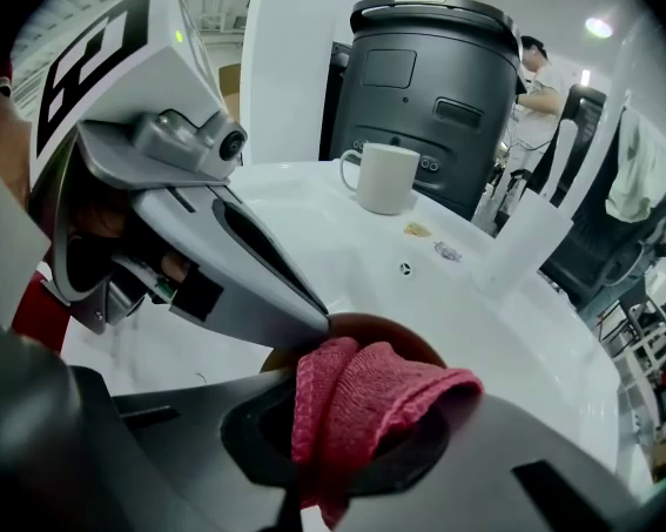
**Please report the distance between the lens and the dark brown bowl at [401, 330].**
About 9.0 cm

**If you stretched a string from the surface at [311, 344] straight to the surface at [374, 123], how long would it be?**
About 62.2 cm

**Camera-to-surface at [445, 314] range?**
About 18.5 cm

